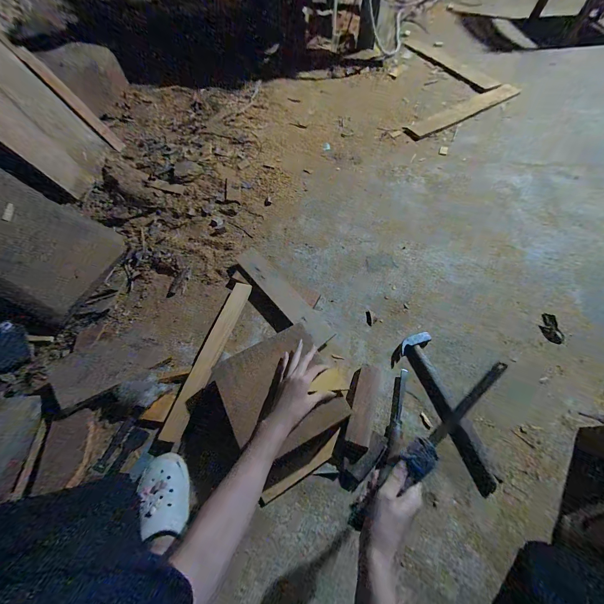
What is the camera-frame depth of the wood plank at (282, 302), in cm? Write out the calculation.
Opposite edges: (241, 253), (327, 342)
Actual size across the line of sight ≈ 34.5 cm
Apparent size = √((327 - 241)² + (342 - 253)²) = 124 px
Focal length ≈ 280 px
Depth = focal length · actual size / apparent size = 280 · 34.5 / 124 = 77.9 cm
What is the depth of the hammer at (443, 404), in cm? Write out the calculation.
Opposite edges: (405, 338), (484, 497)
Actual size across the line of sight ≈ 40.3 cm
Apparent size = √((484 - 405)² + (497 - 338)²) = 178 px
Depth = focal length · actual size / apparent size = 280 · 40.3 / 178 = 63.4 cm
